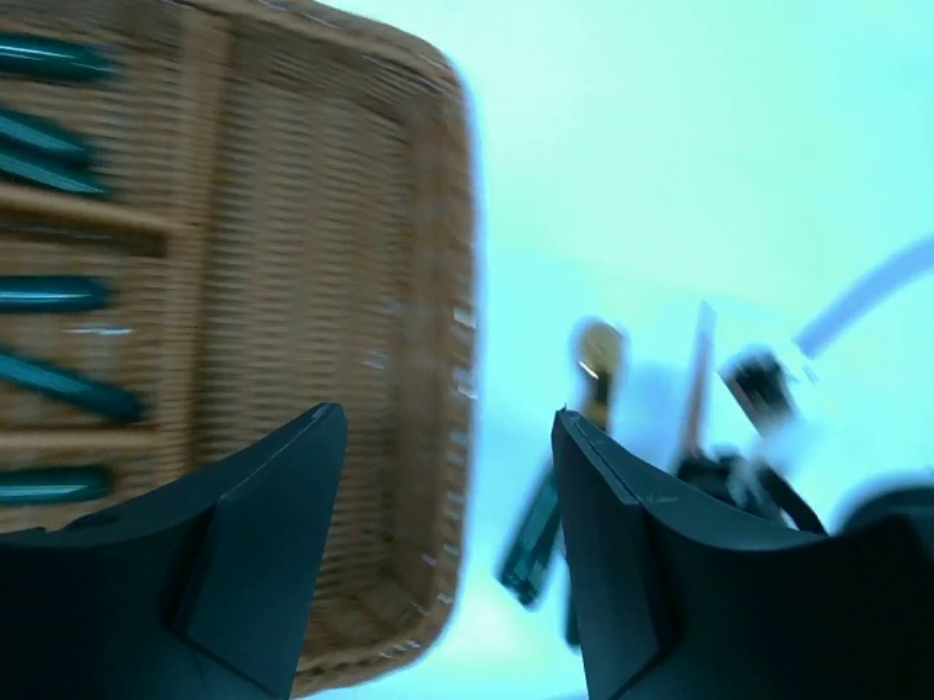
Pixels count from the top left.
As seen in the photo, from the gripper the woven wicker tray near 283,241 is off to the left.
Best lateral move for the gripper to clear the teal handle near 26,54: right.
